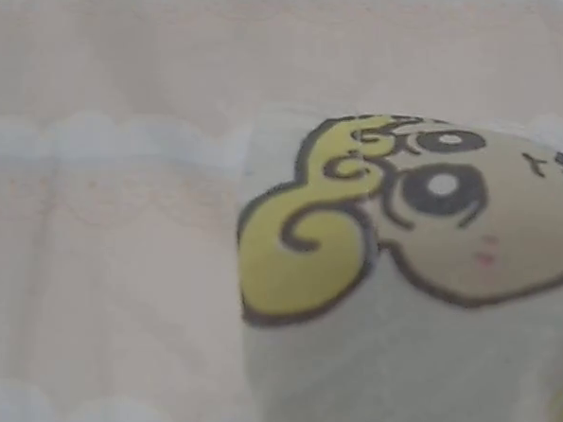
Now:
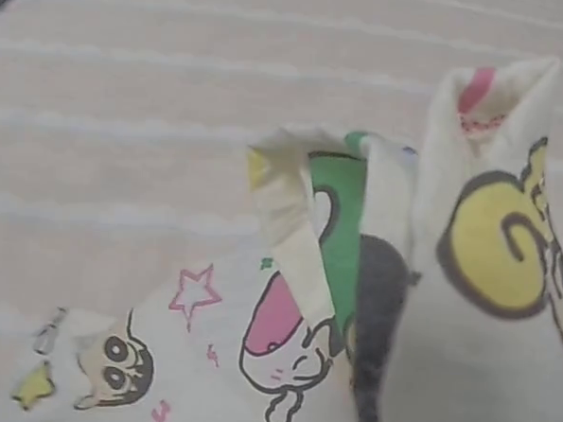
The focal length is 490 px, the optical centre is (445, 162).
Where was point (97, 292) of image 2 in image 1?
[451, 84]
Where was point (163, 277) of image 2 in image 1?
[549, 62]
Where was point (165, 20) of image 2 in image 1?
out of view
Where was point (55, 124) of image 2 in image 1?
out of view
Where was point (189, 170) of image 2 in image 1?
out of view
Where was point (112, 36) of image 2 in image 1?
out of view
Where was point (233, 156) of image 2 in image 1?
out of view
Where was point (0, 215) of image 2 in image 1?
out of view
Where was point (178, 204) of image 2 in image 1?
out of view
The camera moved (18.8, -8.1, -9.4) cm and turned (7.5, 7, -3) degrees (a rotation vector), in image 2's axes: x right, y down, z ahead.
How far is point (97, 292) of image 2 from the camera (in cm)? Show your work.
Match in image 1: (451, 84)
Lens distortion: too large to triangulate
Depth by eye ≈ 25.0 cm
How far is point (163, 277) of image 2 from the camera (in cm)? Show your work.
Match in image 1: (549, 62)
Lens distortion: too large to triangulate
Depth by eye ≈ 26.9 cm
